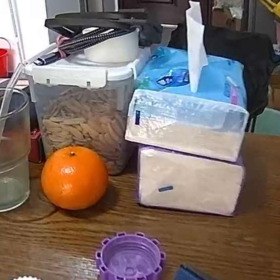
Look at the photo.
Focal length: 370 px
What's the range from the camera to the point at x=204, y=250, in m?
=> 0.326m.
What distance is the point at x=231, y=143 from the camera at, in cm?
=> 32.4cm.
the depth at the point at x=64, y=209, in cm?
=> 36.8cm.
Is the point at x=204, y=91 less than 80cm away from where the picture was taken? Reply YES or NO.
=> YES.
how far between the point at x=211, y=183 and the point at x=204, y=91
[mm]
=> 88mm.
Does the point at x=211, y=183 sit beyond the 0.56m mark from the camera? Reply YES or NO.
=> NO.
